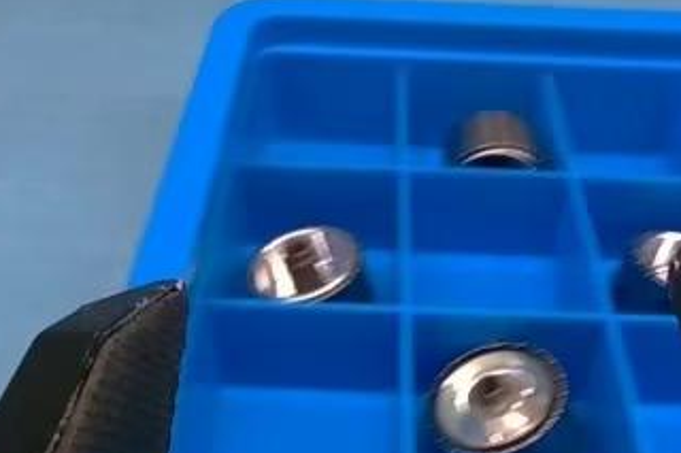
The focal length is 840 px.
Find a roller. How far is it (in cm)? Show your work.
Pixel: (499, 403)
Edges: (433, 424), (571, 424)
Apparent size = 571 - 433 = 138 px
Real size ≈ 3.3 cm
Depth = focal length × real size / apparent size = 840 × 3.3 / 138 = 20.1 cm
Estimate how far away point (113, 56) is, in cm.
36.1
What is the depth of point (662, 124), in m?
0.300
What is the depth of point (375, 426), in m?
0.222
